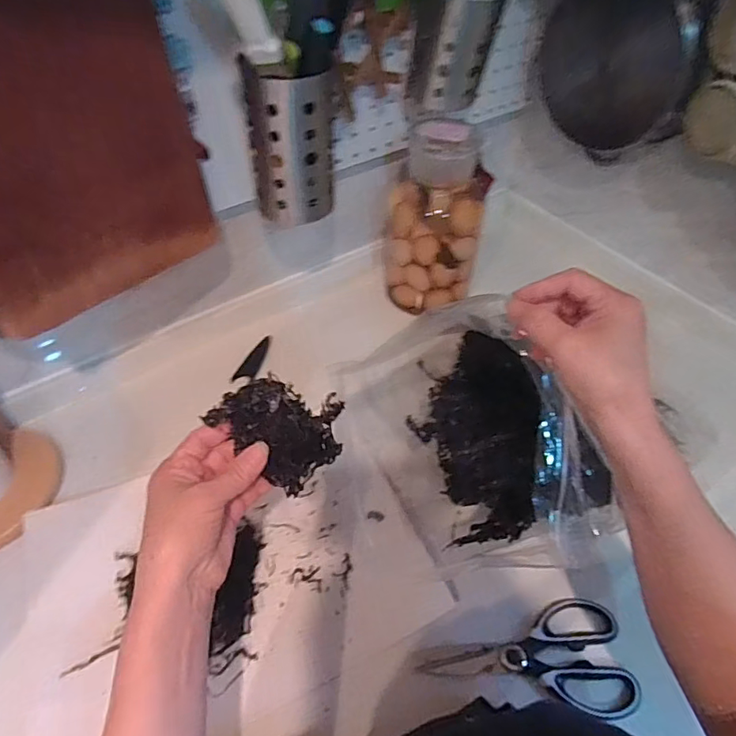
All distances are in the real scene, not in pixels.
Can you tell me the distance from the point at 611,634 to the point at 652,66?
67.6 cm

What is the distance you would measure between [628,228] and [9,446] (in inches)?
38.61

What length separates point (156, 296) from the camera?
0.697m

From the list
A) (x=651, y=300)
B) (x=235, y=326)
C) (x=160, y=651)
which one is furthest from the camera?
(x=651, y=300)

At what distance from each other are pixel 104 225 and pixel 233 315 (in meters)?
0.277

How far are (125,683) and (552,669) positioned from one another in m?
0.374

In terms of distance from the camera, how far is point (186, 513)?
1.049ft

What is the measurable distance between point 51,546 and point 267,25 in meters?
0.574

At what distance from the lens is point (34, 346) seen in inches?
24.94

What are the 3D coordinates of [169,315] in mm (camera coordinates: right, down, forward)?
(-289, -77, 718)

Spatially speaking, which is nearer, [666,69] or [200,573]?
[200,573]

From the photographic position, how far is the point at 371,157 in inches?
28.99

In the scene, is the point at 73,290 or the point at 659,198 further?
the point at 659,198

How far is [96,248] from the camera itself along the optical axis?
49.1cm

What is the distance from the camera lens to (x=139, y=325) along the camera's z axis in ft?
2.306

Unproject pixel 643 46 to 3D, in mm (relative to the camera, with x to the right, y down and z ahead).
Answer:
(356, -418, 638)

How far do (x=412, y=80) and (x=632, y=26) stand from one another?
0.294 metres

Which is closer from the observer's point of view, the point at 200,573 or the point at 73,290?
the point at 200,573

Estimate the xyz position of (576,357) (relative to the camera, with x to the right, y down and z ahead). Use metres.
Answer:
(0.130, -0.007, 0.316)

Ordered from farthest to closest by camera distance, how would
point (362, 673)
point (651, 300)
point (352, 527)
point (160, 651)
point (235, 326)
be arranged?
point (651, 300), point (235, 326), point (352, 527), point (362, 673), point (160, 651)

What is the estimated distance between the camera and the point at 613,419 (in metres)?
0.313

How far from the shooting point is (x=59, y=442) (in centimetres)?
63.7

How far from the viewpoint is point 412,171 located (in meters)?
0.690
